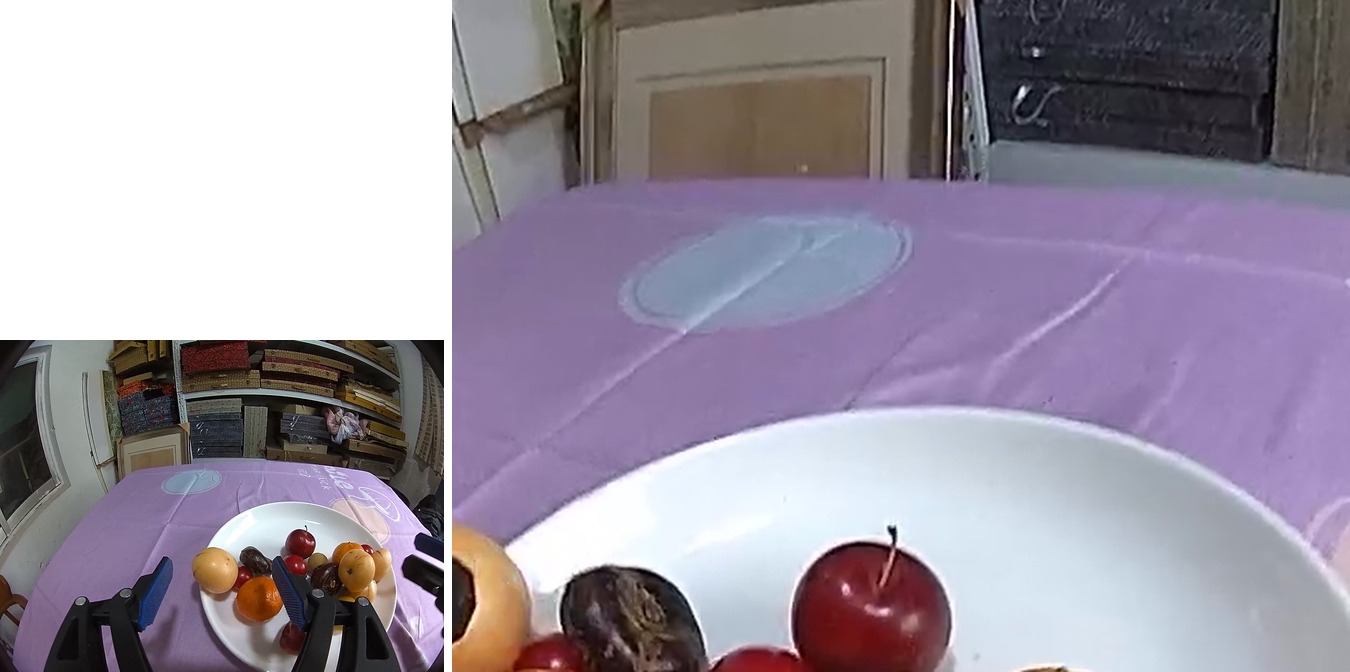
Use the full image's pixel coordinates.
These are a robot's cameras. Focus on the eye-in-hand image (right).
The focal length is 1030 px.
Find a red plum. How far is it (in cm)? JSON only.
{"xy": [871, 621], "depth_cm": 24.8}
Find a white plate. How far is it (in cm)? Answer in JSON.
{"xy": [1065, 489], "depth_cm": 30.8}
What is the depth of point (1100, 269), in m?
0.494
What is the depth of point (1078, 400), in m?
0.397
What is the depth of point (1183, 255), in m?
0.498
